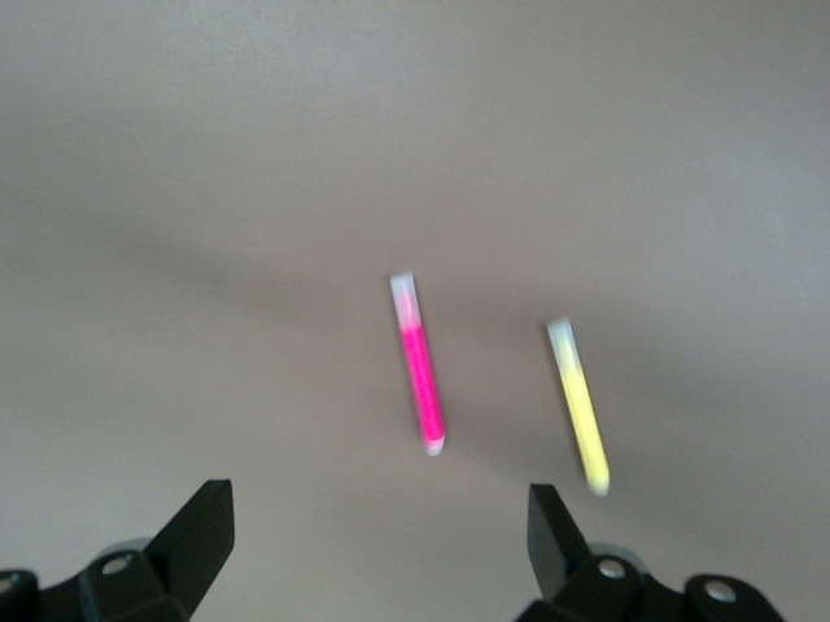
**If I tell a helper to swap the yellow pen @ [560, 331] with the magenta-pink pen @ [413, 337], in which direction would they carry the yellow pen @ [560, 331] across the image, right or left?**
left

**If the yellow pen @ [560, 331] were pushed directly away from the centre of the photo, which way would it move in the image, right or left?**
right

